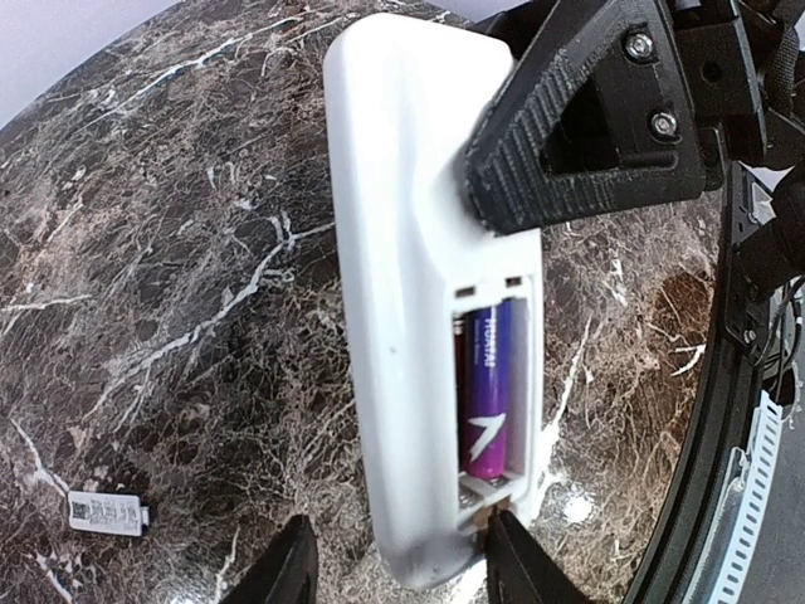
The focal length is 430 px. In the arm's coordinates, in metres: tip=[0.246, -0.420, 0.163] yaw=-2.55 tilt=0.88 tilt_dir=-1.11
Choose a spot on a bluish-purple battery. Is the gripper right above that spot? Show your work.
Bluish-purple battery: pixel (491, 324)
Where the gripper would land: (402, 532)
Offset right in the image: about 0.015 m
Offset up in the image: about 0.043 m
Image right, in the arm's axes = (cos(yaw), sin(yaw)) = (cos(-2.55), sin(-2.55)) = (-0.830, -0.558)
Image up, in the arm's axes = (-sin(yaw), cos(yaw)) = (0.558, -0.830)
Move = offset right * image right + offset up * image up = 0.015 * (-0.830, -0.558) + 0.043 * (0.558, -0.830) = (0.012, -0.044) m
Target = tip + move = (0.246, -0.420) + (0.012, -0.044) = (0.258, -0.464) m
Distance to move = sqrt(0.012^2 + (-0.044)^2) = 0.046 m
Lined up (within 0.02 m)? 0.046 >= 0.02, so no
